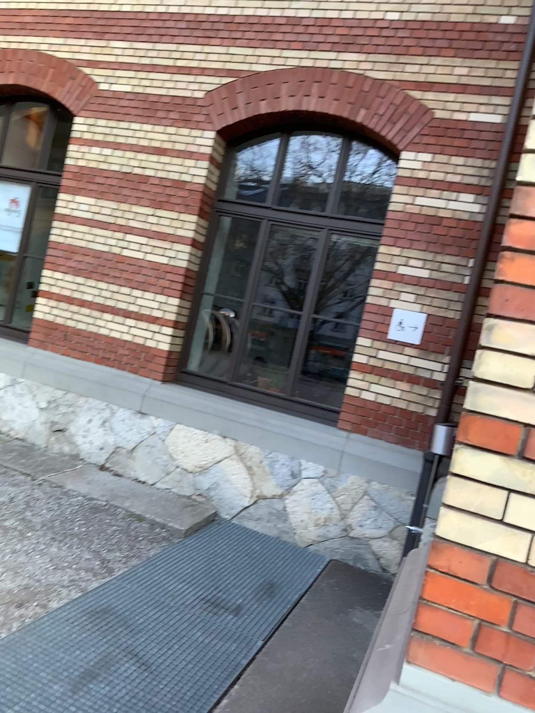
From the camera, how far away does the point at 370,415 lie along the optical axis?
4812 mm

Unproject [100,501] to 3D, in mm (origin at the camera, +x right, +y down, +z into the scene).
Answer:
(-1297, 1191, 4617)

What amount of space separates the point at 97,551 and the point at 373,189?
3467 mm

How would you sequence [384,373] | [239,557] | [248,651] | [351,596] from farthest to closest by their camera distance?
[384,373] > [239,557] > [351,596] > [248,651]

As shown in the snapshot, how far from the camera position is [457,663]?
1254 mm

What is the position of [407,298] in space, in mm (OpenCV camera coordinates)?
(1129, -409, 4766)

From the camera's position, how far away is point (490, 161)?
4590 millimetres

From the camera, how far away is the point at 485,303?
14.6 feet

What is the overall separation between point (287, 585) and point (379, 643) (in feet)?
8.49

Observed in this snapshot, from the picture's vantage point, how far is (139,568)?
375cm

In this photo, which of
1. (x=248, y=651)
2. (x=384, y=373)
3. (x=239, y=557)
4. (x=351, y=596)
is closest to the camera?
(x=248, y=651)

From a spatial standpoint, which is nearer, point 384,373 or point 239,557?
point 239,557

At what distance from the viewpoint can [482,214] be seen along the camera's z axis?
179 inches

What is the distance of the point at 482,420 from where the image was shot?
1.27m

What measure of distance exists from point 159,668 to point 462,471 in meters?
2.15

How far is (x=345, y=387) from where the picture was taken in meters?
4.89

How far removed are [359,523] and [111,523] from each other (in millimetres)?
1927

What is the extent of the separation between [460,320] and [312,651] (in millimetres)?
2658

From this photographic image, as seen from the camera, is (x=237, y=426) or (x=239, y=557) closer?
(x=239, y=557)

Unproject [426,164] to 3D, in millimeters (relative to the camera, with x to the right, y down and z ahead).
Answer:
(1283, -1482, 4754)

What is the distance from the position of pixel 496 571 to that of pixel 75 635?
2352 millimetres

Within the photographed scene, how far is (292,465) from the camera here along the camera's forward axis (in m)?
4.89
